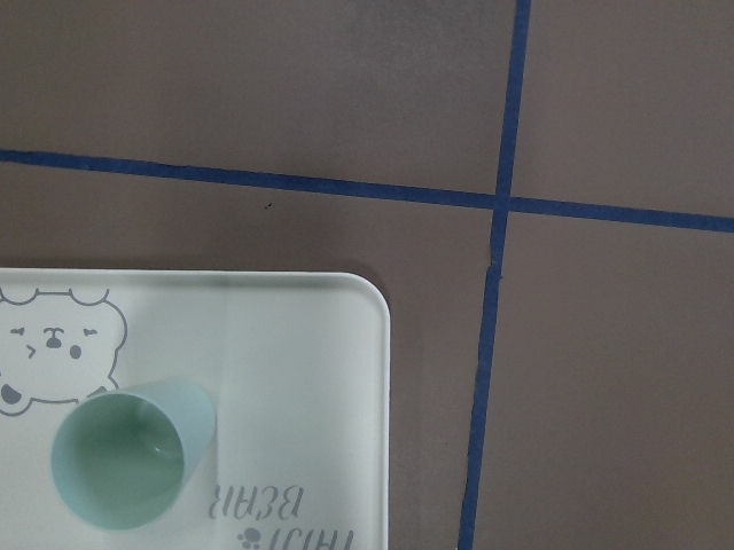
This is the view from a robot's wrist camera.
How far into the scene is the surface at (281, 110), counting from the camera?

365 millimetres

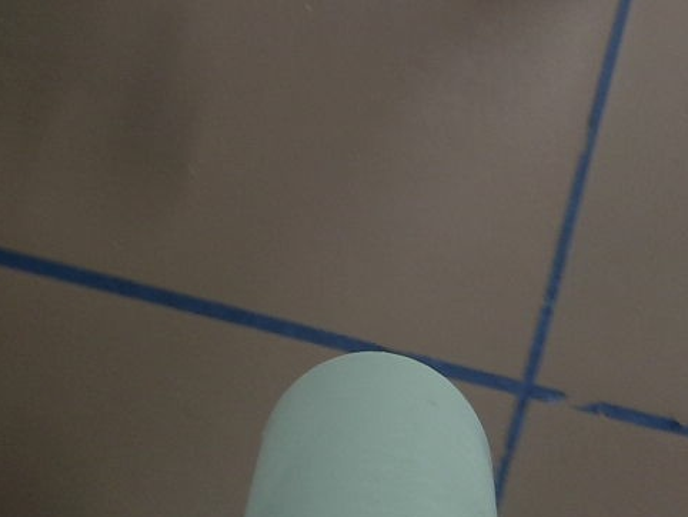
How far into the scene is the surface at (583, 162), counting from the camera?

460 millimetres

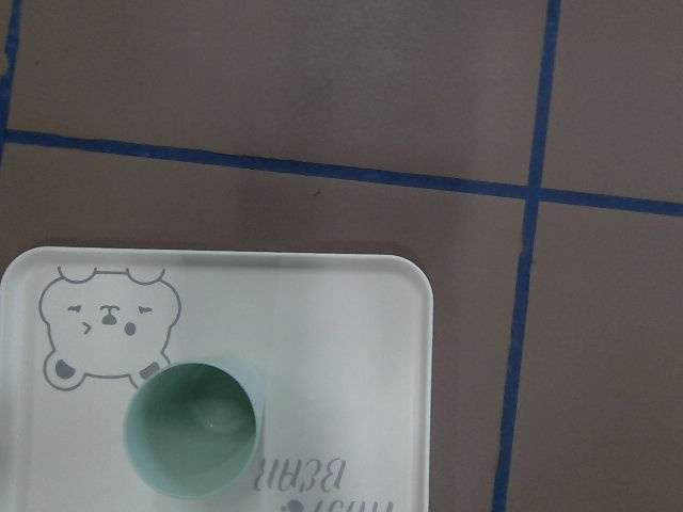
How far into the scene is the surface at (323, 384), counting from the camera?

359 millimetres

